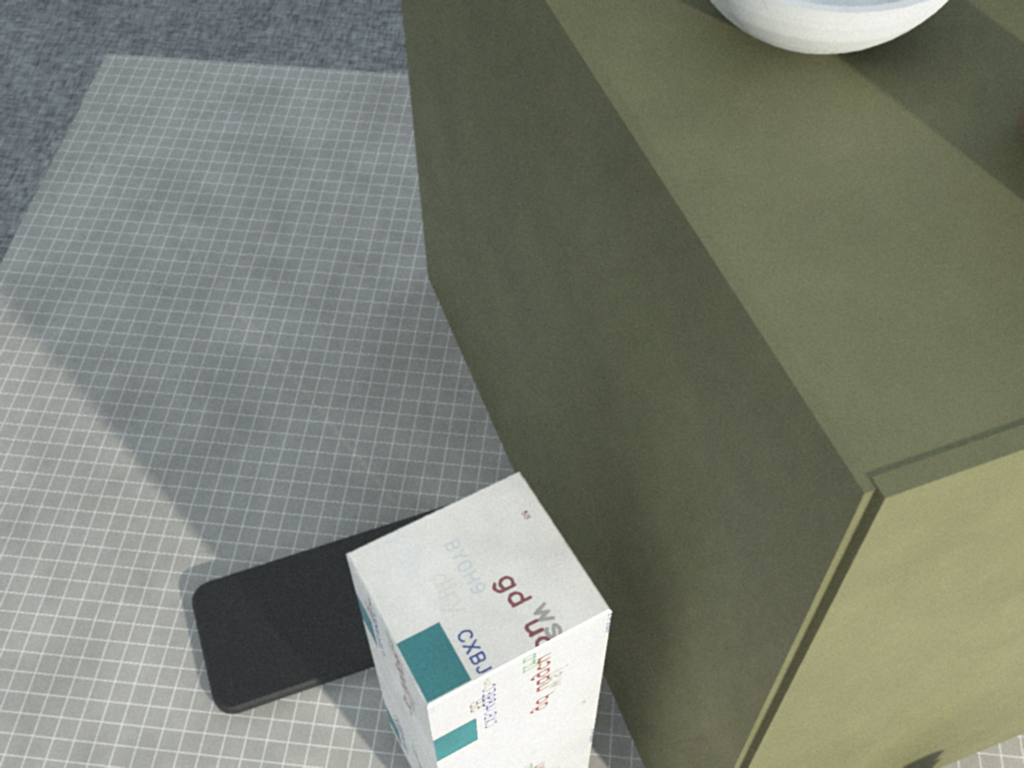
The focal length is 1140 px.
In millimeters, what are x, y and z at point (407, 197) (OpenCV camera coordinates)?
(-74, -132, 809)

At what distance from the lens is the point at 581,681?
459 mm

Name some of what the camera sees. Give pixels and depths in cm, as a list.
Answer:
- box (484,634): 41.2 cm

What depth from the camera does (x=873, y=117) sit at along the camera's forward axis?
343 mm

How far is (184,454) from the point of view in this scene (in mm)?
682

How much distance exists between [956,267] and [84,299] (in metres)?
0.60

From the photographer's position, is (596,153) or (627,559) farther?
(627,559)

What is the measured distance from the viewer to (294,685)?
0.59 metres

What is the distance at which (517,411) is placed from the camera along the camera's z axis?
0.61 meters

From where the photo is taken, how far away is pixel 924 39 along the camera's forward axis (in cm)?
36.4

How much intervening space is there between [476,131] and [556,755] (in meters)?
0.29

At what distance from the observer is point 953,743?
53.2cm

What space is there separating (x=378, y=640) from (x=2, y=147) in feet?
5.76

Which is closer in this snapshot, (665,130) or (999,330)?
(999,330)

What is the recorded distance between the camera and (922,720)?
0.47 meters

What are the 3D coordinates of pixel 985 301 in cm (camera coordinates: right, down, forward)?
(12.4, -2.2, 30.0)

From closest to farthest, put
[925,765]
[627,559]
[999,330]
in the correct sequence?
1. [999,330]
2. [627,559]
3. [925,765]

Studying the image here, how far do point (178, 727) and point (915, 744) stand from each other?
14.10 inches
